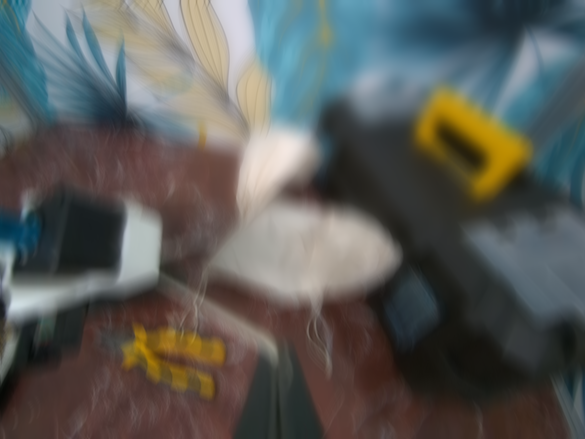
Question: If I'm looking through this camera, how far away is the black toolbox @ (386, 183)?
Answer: 29.8 centimeters

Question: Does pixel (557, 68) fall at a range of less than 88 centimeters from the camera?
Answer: yes

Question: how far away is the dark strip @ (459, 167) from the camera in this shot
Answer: 30.8 centimeters

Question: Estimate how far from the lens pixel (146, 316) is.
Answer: 34.7 centimeters

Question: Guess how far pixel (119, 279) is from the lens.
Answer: 10.2 centimeters

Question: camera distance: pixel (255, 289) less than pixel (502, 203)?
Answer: no

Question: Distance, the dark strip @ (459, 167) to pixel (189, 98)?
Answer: 54.9 centimeters

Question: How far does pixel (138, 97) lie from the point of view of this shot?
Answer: 57.9 centimeters

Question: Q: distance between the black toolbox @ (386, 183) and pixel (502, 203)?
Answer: 11.3 centimeters

